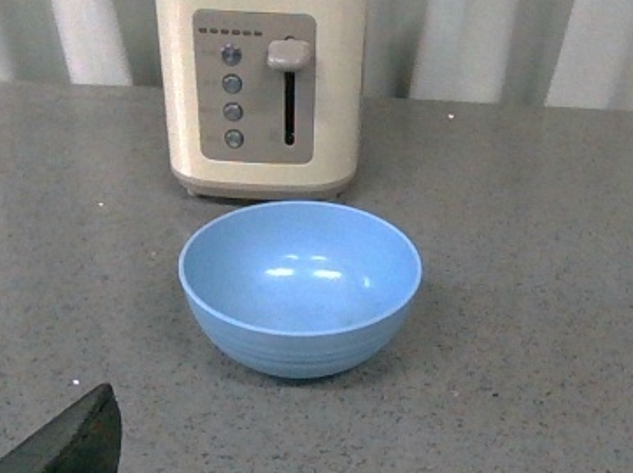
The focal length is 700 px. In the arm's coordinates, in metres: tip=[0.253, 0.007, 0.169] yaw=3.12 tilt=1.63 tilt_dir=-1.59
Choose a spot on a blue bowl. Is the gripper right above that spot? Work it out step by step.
Blue bowl: at (298, 286)
Spot straight below the gripper: below the image
Gap right in the image ~ -0.029 m
Gap up in the image ~ 0.313 m
Image right, in the arm's axes = (cos(yaw), sin(yaw)) = (cos(3.12), sin(3.12)) = (-1.000, 0.022)
Image up, in the arm's axes = (-sin(yaw), cos(yaw)) = (-0.022, -1.000)
Move = gap right * image right + gap up * image up = -0.029 * (-1.000, 0.022) + 0.313 * (-0.022, -1.000) = (0.022, -0.314) m
Goal = tip + move = (0.253, 0.007) + (0.022, -0.314) = (0.275, -0.307) m
Distance to move = sqrt(0.022**2 + (-0.314)**2) = 0.315 m
Lined up (within 0.02 m)? 0.315 >= 0.02, so no
